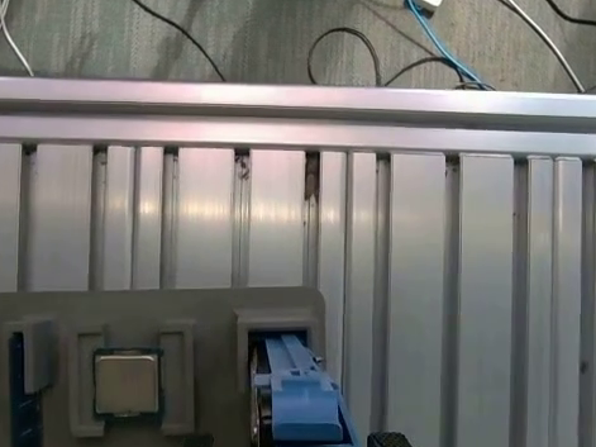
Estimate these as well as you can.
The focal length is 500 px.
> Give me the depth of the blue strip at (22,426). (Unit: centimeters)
25.1 centimeters.
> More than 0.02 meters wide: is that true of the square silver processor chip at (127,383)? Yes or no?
Yes.
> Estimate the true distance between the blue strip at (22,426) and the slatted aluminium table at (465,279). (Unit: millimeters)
250 millimeters.
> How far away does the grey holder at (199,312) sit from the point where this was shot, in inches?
10.6 inches.
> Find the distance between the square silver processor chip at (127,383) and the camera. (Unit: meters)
0.258 meters.
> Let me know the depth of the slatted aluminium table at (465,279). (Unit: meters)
0.286 meters.
